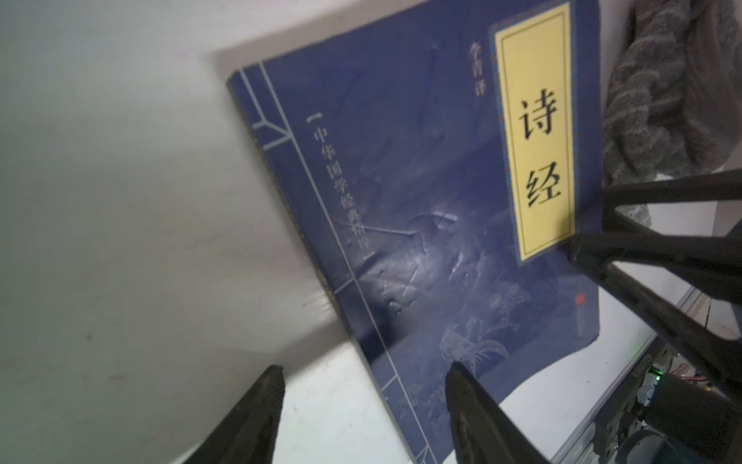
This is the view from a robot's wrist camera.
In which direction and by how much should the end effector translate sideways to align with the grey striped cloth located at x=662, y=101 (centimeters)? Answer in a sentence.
With respect to the gripper tips, the lateral displacement of the grey striped cloth located at x=662, y=101 is 19.1 centimetres right.
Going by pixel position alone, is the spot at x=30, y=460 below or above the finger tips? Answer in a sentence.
The spot at x=30, y=460 appears below the finger tips in the shot.
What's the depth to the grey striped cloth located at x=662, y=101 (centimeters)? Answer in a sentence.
Measured from the camera, the grey striped cloth located at x=662, y=101 is 16.8 centimetres away.
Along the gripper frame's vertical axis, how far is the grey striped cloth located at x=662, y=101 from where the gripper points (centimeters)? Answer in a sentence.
Viewed through the wrist-mounted camera, the grey striped cloth located at x=662, y=101 is displaced vertically from the gripper's boresight by 8.1 centimetres up.
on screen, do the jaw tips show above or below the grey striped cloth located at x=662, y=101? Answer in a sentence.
The jaw tips appear below the grey striped cloth located at x=662, y=101 in the photo.
